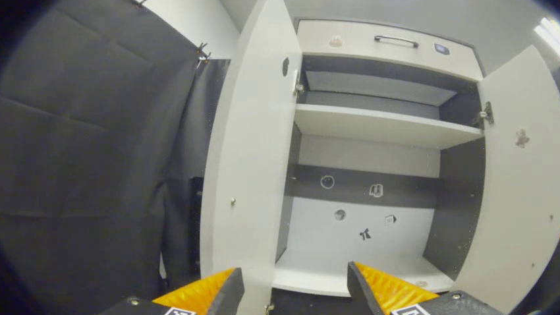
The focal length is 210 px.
> quick q: the surface at 333,227 farther from cam than the cabinet at 387,41?
[A] No
[B] Yes
B
> Would you say the surface at 353,31 is behind the surface at 445,117, depth-wise, from the camera's view?
[A] No
[B] Yes
A
> Taking depth into account, what's the distance between the surface at 402,237 and the cabinet at 387,41?
[A] 703 millimetres
[B] 420 millimetres
[C] 1175 millimetres
[D] 251 millimetres
A
> Work out how far the surface at 455,138 is from the camera's viewpoint.
[A] 288 millimetres
[B] 120 millimetres
[C] 446 millimetres
[D] 185 millimetres
C
> Compute the depth of the surface at 402,237 in camera coordinates.
[A] 594 millimetres
[B] 1092 millimetres
[C] 2010 millimetres
A
